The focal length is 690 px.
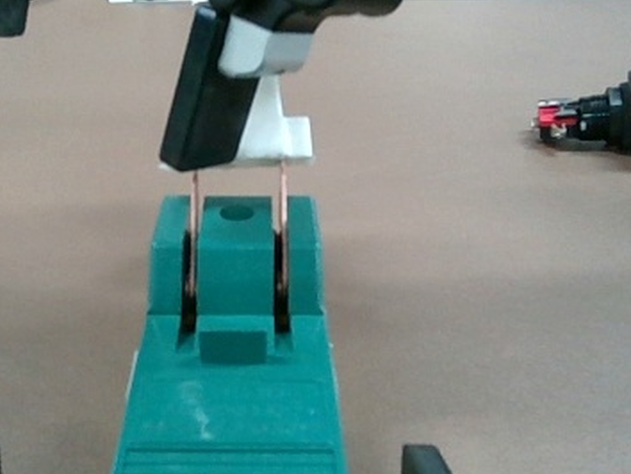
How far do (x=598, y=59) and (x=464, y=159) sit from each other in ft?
0.746

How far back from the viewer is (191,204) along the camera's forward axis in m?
0.181

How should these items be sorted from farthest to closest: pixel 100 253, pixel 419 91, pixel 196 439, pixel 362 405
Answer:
pixel 419 91 > pixel 100 253 > pixel 362 405 > pixel 196 439

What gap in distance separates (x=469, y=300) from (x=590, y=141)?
0.165m

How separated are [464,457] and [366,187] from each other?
154 mm

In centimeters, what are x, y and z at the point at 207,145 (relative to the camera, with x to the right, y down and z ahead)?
(-2.8, -2.4, 17.8)

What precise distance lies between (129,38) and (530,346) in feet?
1.399

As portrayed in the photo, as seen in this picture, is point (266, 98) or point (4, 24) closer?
point (266, 98)

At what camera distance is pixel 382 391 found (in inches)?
7.60

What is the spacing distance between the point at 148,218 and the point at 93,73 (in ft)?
0.711

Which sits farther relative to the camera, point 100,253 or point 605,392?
point 100,253

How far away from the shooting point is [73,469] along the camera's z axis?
0.531 ft

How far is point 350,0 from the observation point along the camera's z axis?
0.493 ft

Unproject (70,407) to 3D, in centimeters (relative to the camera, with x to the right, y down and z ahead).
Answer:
(-6.6, 4.6, 18.0)

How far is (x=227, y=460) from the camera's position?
126mm

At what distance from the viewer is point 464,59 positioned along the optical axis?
19.65 inches

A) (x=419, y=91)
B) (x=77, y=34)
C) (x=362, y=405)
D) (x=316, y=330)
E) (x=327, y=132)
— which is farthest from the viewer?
(x=77, y=34)

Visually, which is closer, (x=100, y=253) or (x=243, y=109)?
(x=243, y=109)

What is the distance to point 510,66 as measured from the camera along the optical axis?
48.3cm

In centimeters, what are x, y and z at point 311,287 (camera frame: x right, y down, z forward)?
(-0.1, 1.2, 16.5)

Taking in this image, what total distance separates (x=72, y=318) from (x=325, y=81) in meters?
0.275

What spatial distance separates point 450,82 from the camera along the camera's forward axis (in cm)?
45.0

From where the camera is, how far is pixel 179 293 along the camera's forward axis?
16.2 cm
